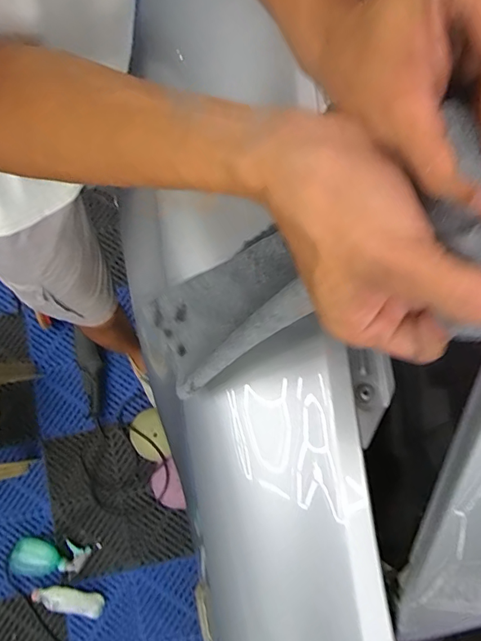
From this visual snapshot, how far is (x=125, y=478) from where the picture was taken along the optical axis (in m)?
1.245

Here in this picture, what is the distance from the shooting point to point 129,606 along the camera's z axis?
116.9 centimetres

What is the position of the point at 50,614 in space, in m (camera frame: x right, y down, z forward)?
(-0.486, 0.752, 1.138)

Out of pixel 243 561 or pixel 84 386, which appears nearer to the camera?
pixel 243 561

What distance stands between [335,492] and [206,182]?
0.296 m

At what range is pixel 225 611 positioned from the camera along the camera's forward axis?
46.4 cm

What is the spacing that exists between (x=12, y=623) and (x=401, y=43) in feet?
4.859

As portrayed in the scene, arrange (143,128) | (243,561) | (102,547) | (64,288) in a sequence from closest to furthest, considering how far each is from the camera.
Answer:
(143,128) < (243,561) < (64,288) < (102,547)

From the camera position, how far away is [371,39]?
17.9cm

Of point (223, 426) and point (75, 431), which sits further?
point (75, 431)

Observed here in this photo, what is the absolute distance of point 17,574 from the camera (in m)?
1.161

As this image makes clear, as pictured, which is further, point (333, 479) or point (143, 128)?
point (333, 479)

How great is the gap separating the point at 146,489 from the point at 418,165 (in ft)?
4.057

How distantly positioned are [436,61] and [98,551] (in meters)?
1.334

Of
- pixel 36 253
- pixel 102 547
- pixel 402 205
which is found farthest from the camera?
pixel 102 547

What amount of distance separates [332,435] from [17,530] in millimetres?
1162

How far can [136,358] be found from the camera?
124.8 centimetres

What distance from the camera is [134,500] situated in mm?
1240

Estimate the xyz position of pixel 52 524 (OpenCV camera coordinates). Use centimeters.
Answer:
(-51.4, 55.7, 121.5)

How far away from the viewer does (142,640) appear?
1156mm

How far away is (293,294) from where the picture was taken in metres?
0.310

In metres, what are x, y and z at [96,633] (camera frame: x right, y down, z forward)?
(-0.373, 0.808, 1.150)

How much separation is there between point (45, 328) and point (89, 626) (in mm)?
798
